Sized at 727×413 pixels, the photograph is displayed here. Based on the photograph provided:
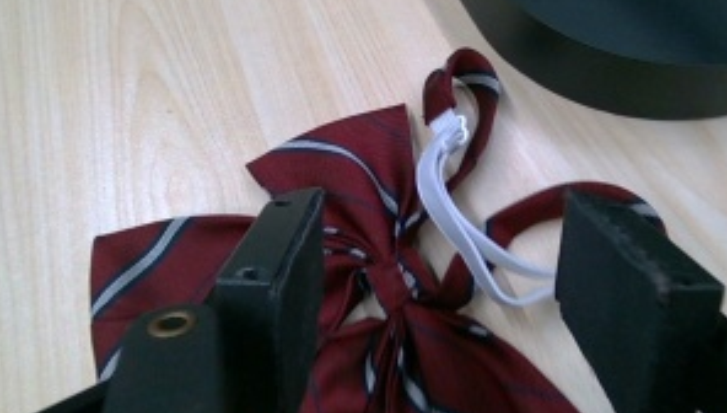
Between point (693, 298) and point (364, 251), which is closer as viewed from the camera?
point (693, 298)

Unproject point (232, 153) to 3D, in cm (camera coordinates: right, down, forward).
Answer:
(-4.8, -1.9, 19.8)

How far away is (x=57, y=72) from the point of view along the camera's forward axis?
0.23m

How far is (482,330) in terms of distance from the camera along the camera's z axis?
15.5 cm

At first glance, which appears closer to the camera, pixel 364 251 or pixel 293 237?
pixel 293 237

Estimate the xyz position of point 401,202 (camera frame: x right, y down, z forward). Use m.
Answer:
(0.013, -0.001, 0.175)

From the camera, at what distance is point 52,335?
0.587 feet

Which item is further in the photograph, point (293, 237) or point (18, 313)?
point (18, 313)

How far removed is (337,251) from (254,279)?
0.10 m

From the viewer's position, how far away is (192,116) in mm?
207

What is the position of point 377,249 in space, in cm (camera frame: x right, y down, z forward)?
(0.4, 1.3, 16.2)

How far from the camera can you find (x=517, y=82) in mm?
194

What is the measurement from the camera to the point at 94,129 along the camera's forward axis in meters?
0.21

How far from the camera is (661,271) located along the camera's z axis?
0.07m

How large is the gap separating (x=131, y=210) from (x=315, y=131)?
7.1cm

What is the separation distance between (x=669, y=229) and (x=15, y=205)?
0.23 meters

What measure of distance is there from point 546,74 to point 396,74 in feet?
0.18

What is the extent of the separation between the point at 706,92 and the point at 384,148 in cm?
10.7

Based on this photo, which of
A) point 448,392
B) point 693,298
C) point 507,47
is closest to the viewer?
point 693,298

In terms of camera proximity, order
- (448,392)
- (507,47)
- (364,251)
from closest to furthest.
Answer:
(448,392) → (364,251) → (507,47)

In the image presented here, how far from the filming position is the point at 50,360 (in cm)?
17.6

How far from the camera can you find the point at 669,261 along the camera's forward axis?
0.07m

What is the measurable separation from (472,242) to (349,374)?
0.05 meters
